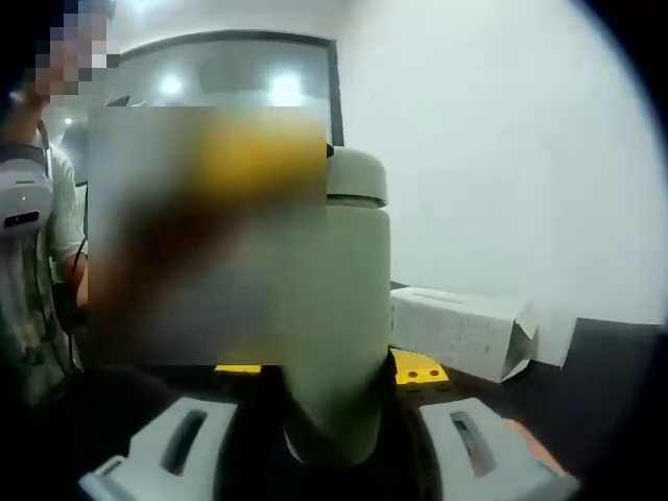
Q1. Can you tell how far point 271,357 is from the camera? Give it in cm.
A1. 7.6 centimetres

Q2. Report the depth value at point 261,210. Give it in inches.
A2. 2.8 inches

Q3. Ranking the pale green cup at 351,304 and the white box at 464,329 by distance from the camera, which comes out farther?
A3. the white box

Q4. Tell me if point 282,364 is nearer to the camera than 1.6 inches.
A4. no

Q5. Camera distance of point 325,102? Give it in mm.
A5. 1068 millimetres

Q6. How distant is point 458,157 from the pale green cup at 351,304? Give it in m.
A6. 0.533 metres

